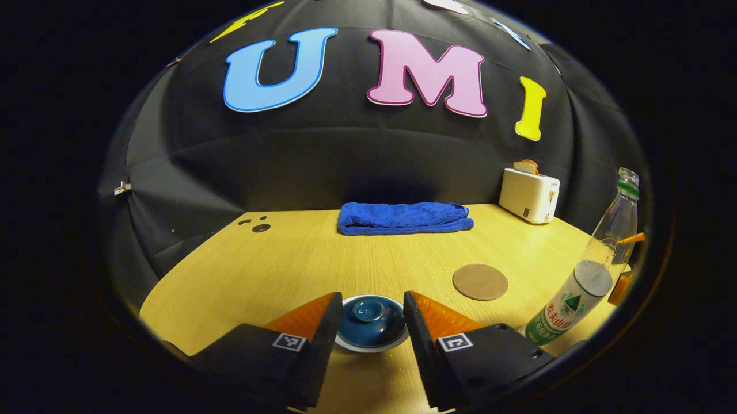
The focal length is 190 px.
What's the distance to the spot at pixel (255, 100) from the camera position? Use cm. roughly 31.8 centimetres
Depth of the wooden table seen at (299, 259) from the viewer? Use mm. roughly 333 millimetres
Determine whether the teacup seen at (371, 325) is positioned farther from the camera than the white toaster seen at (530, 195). no
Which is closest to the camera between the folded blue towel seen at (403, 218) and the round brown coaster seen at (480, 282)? the round brown coaster
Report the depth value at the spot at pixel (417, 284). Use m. roughly 0.259 metres
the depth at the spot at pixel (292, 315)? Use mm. roughly 93 millimetres
